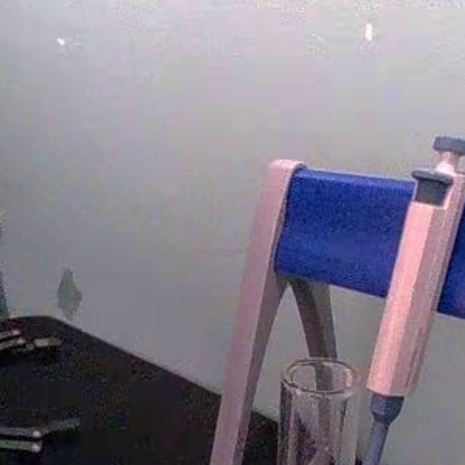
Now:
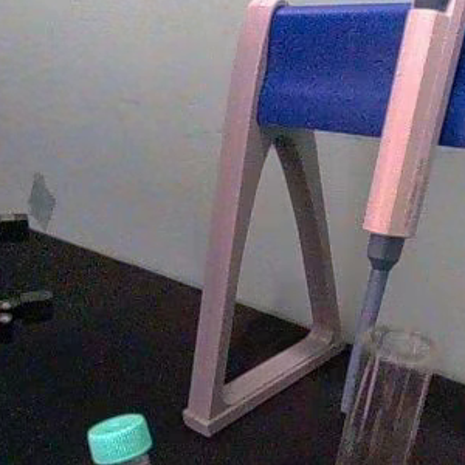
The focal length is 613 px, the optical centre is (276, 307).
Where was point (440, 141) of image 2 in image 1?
[439, 309]
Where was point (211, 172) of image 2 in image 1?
[231, 287]
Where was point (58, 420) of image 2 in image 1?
out of view
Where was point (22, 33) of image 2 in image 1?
[62, 146]
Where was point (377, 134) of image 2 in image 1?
[384, 297]
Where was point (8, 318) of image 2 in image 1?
[39, 447]
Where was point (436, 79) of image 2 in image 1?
[434, 261]
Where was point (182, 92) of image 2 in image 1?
[206, 213]
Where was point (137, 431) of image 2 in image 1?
out of view
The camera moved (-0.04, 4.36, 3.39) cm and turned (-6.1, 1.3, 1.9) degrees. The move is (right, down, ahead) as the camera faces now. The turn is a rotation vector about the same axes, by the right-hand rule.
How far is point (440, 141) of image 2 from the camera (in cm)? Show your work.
Match in image 1: (439, 309)
Lens distortion: small
With the camera's turn undone = (439, 309) rotated by (6.1, -1.3, -1.9) degrees = (424, 239)
Disparity in y = 239 - 141 = 98 px
Pixels from centre = 239 - 307 = -68 px
Depth = (focal length * move down - pixels from centre * move ahead) / disparity = (613 * 4.36 - (-68) * 3.39) / 98 = (2672.68 - (-230.52)) / 98 = 2903.2 / 98 = 29.6 cm
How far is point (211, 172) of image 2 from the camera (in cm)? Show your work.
Match in image 1: (231, 287)
Lens distortion: small
With the camera's turn undone = (231, 287) rotated by (6.1, -1.3, -1.9) degrees = (215, 223)
Disparity in y = 223 - 172 = 51 px
Pixels from centre = 223 - 307 = -84 px
Depth = (focal length * move down - pixels from centre * move ahead) / disparity = (613 * 4.36 - (-84) * 3.39) / 51 = (2672.68 - (-284.76)) / 51 = 2957.44 / 51 = 58.0 cm
